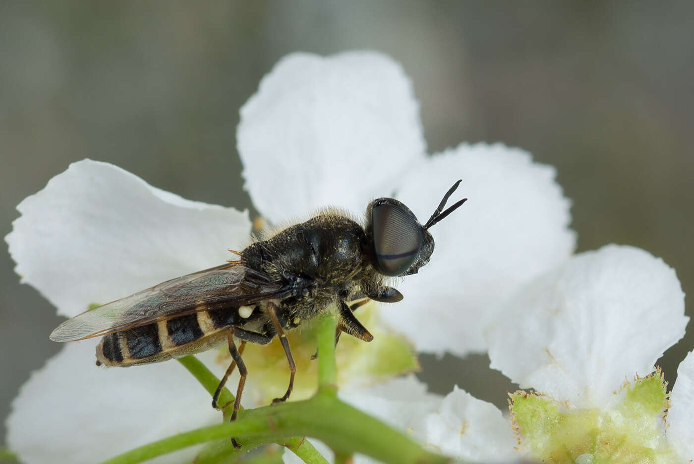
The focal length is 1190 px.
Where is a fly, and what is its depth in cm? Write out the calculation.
Location: (265, 292)
Endpoints: (54, 340), (463, 201)
Apparent span = √((463 - 54)² + (340 - 201)²) = 432 px
Physical span ≈ 1.0 cm
Distance from the camera = focal length · physical span / apparent span = 1190 · 1.0 / 432 = 2.8 cm
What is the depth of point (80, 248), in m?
0.029
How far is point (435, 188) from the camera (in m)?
0.033
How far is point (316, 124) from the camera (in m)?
0.033
